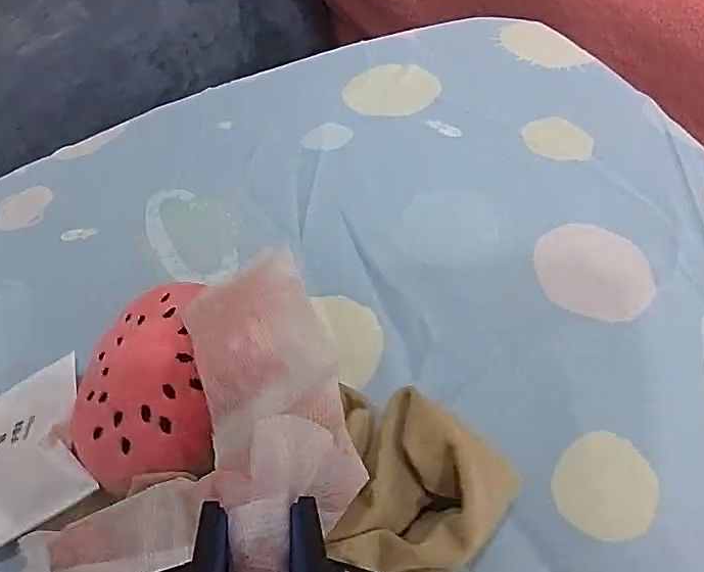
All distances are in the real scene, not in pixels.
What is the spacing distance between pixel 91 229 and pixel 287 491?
0.191 metres

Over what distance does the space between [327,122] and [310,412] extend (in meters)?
0.196

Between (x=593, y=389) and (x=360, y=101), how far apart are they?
0.620ft

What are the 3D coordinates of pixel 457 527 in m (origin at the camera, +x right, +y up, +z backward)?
(0.029, -0.062, -0.155)

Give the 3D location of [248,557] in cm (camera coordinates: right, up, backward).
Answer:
(-2.0, -5.4, -11.8)

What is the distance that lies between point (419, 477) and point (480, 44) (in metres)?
0.274

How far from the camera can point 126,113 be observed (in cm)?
51.7

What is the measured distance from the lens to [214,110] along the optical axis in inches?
12.97

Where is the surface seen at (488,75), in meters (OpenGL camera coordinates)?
(0.075, 0.113, -0.321)

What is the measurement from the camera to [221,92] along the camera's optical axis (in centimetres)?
34.3

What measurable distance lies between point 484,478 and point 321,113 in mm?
208

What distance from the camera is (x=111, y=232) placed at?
0.274 m

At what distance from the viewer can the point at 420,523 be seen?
0.159m

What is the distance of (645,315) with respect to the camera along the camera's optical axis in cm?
21.0

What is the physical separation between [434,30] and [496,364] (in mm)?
241

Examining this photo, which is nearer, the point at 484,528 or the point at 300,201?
the point at 484,528

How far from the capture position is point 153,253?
0.851ft

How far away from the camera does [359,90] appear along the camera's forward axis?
322mm

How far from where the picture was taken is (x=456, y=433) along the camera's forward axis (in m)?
0.158

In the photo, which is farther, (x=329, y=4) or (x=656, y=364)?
(x=329, y=4)

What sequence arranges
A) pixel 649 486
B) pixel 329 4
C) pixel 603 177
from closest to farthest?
pixel 649 486, pixel 603 177, pixel 329 4

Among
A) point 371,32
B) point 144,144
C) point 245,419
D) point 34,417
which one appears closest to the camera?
point 245,419

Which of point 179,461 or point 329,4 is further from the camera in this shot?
point 329,4
